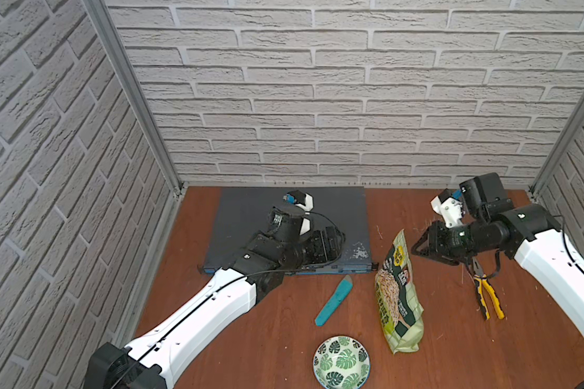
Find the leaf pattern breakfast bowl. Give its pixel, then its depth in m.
(341, 363), 0.862 m
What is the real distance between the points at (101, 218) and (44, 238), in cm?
18.6
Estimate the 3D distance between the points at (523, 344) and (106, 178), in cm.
107.1
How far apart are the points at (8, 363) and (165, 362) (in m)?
0.413
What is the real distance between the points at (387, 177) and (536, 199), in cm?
50.4
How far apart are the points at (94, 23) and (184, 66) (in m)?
0.199
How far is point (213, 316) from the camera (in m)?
0.504
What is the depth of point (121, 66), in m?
0.927
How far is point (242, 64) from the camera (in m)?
0.954
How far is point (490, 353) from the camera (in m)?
0.899
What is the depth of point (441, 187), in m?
1.249
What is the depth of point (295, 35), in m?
0.899
